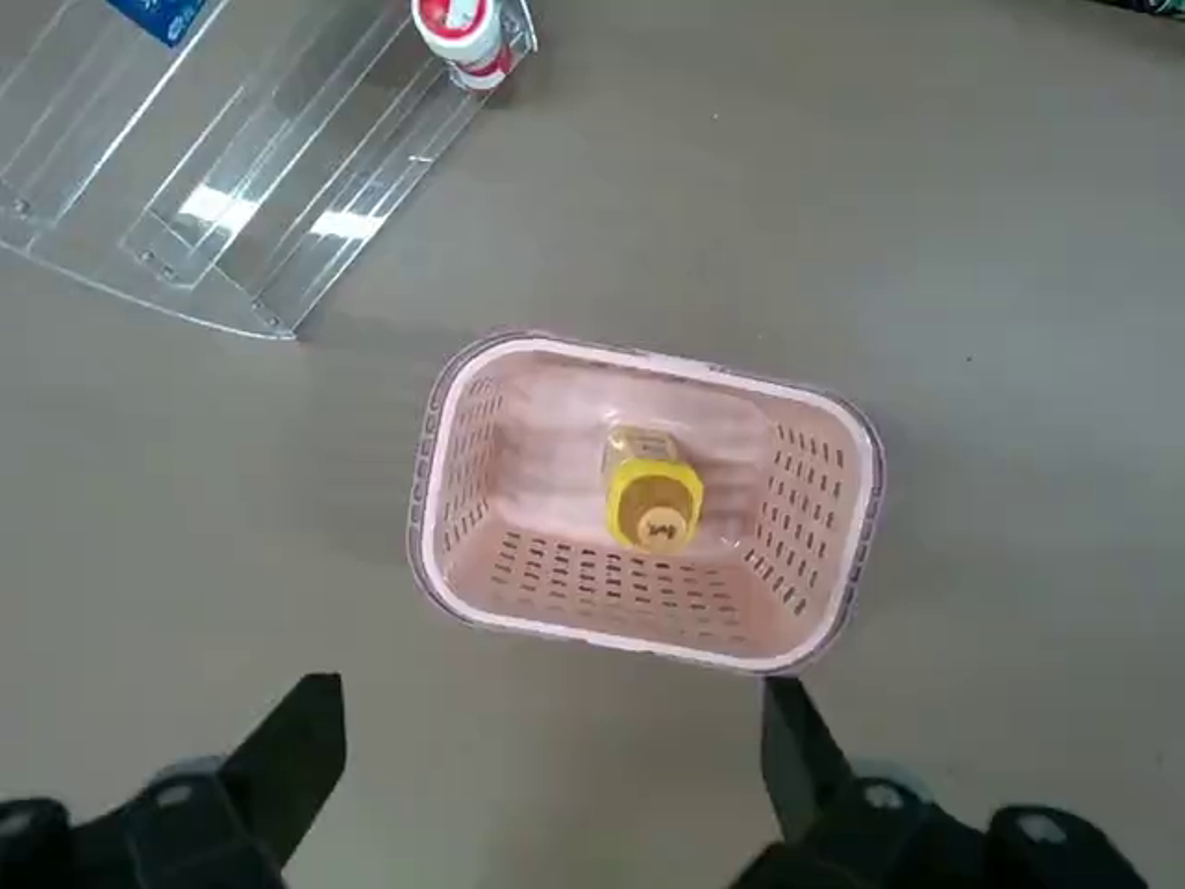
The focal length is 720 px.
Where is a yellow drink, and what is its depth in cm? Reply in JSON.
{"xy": [648, 491], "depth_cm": 44.8}
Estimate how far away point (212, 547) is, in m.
0.65
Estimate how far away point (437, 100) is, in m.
0.58
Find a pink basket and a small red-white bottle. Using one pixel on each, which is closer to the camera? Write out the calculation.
Pink basket: pixel (613, 586), depth ≈ 53.4 cm
Small red-white bottle: pixel (463, 30), depth ≈ 46.6 cm
Depths: 46.6 < 53.4
Closer to the camera: small red-white bottle
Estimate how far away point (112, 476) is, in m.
0.63
